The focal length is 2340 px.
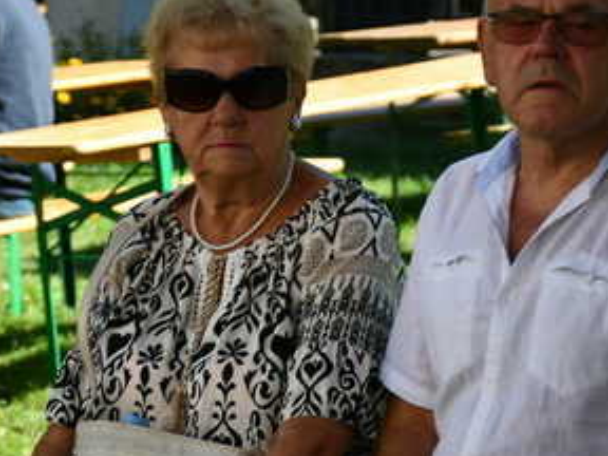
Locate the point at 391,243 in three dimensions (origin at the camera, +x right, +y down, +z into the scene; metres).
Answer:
(0.14, 0.03, 3.70)

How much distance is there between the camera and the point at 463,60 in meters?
10.5

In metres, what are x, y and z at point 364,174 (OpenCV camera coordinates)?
(0.32, -0.29, 12.46)

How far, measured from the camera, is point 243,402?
11.8ft

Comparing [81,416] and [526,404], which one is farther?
[81,416]

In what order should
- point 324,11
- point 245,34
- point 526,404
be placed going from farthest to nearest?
point 324,11 > point 245,34 > point 526,404

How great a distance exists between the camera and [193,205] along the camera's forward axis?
12.6ft

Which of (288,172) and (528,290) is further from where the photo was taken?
(288,172)

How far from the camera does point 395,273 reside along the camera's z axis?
3668mm

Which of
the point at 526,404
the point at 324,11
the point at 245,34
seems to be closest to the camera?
the point at 526,404

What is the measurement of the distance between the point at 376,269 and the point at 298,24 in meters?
0.45

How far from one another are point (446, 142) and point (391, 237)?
8.90 meters

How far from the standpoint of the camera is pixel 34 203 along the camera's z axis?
7973 mm

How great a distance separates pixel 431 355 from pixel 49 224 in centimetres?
464

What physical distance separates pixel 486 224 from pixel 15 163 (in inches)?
217

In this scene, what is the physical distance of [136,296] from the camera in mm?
3758

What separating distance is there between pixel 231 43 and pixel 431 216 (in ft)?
1.71

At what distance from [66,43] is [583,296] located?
46.5ft

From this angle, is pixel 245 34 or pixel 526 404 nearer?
pixel 526 404

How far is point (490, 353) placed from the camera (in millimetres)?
3195

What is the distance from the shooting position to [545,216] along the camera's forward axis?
326cm

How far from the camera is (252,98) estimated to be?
371 cm

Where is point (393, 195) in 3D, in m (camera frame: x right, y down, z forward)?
(0.42, -0.15, 11.13)
